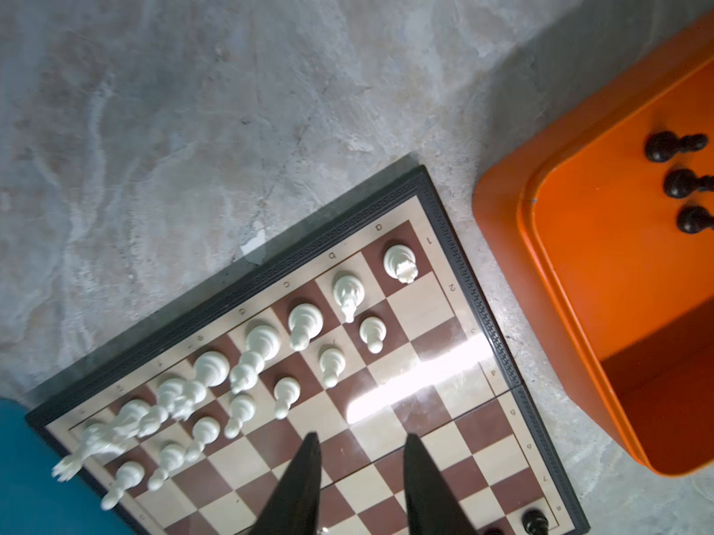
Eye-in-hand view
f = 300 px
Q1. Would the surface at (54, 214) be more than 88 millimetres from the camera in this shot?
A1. yes

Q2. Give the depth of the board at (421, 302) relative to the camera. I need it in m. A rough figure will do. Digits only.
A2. 0.18

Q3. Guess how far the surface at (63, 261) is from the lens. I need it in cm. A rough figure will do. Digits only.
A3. 19

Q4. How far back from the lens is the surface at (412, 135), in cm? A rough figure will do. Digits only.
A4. 17

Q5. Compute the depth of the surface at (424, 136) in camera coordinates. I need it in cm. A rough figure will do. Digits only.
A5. 17

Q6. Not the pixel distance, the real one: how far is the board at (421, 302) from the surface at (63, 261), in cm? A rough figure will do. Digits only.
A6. 22

